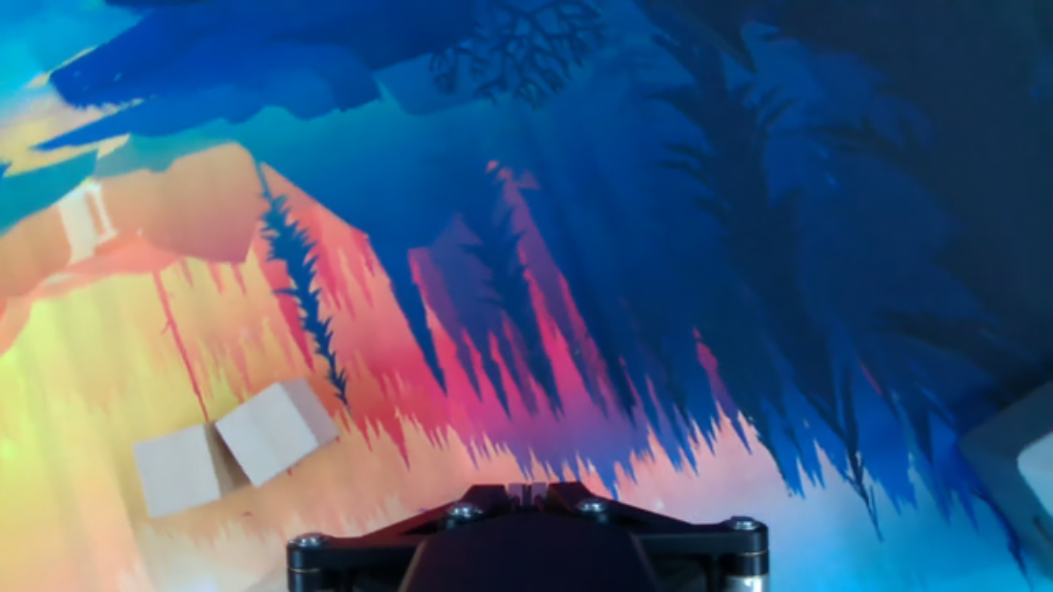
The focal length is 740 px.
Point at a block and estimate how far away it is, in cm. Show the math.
Location: (280, 426)
Edge pixels: (255, 395), (298, 461)
Span in pixels = sqrt((298 - 255)^2 + (461 - 395)^2) = 79 px
Real span: about 3.1 cm
Distance from the camera = focal length * real span / span in pixels = 740 * 3.1 / 79 = 29.0 cm
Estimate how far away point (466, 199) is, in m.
0.323
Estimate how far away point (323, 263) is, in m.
0.324
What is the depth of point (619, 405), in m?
0.317
